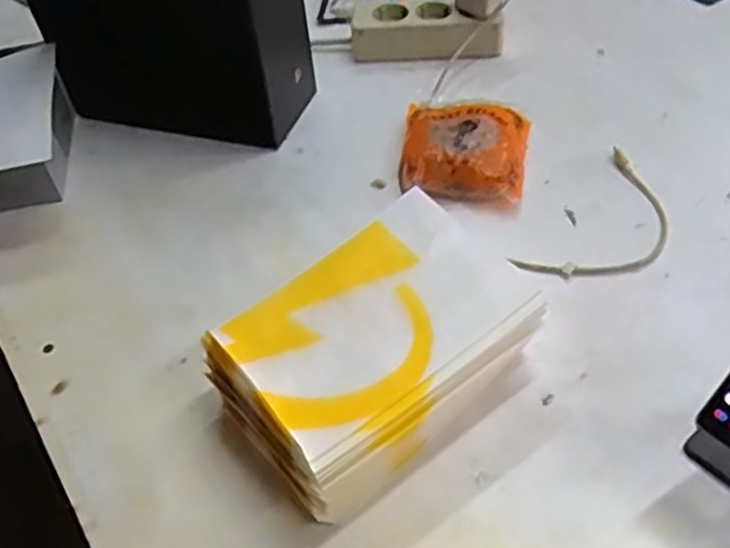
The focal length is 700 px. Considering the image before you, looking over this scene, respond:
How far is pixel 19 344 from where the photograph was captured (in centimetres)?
54.0

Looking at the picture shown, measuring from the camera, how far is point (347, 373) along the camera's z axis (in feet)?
1.331

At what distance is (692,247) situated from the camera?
1.762ft

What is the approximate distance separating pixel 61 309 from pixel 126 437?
0.471 ft

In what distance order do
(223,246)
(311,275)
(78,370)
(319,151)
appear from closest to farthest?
(311,275) → (78,370) → (223,246) → (319,151)

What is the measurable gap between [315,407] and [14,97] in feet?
1.375

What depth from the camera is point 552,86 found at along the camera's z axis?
0.699 m

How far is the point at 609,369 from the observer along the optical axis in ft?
1.556

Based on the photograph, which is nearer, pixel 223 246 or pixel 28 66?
pixel 223 246

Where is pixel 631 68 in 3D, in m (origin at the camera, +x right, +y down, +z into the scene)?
(0.269, -0.208, 0.708)

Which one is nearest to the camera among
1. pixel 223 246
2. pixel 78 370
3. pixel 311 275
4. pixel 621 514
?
pixel 621 514

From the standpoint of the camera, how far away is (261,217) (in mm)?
599

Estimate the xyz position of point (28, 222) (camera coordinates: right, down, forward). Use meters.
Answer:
(-0.309, -0.048, 0.643)

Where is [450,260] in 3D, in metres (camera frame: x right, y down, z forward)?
(0.055, -0.009, 0.455)

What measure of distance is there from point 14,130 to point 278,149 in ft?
0.735

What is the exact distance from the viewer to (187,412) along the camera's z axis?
1.587ft

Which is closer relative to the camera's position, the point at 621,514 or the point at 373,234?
the point at 621,514

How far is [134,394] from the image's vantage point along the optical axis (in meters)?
0.498

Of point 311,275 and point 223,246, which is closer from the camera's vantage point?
point 311,275

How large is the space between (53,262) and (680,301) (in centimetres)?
50.2

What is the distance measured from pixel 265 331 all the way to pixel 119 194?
0.960 feet

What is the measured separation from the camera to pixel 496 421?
0.455 metres

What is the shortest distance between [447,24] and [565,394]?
419mm
